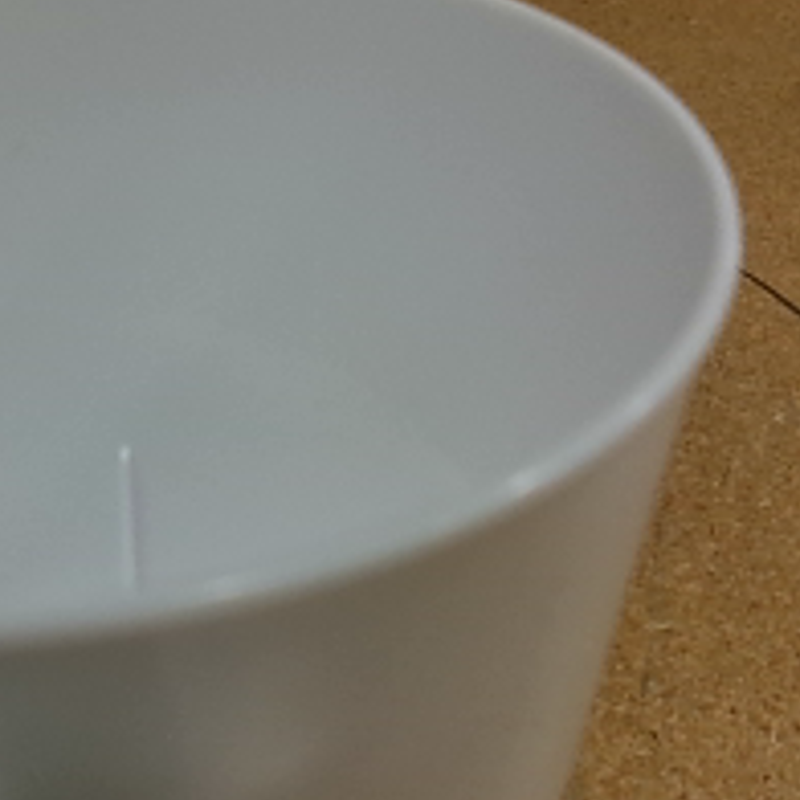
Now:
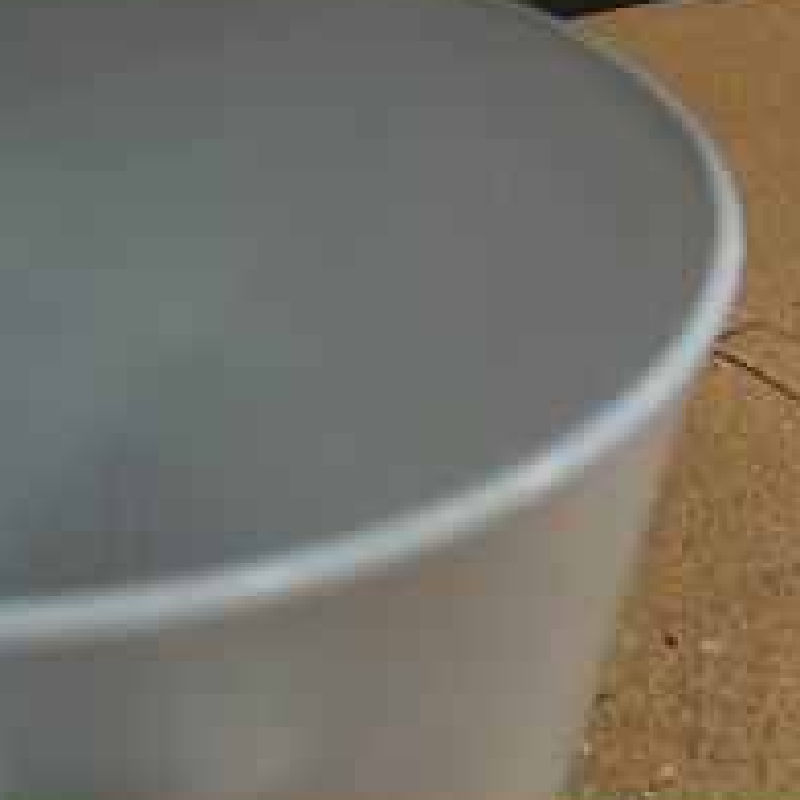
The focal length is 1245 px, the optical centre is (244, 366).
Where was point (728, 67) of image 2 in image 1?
out of view
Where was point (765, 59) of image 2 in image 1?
out of view
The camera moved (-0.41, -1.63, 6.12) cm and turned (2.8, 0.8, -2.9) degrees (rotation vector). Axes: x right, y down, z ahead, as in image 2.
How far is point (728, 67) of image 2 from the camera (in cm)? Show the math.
Match in image 1: out of view, so can't triangulate
Estimated depth ≈ 54.0 cm
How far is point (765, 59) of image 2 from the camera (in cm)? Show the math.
Match in image 1: out of view, so can't triangulate
Estimated depth ≈ 55.2 cm
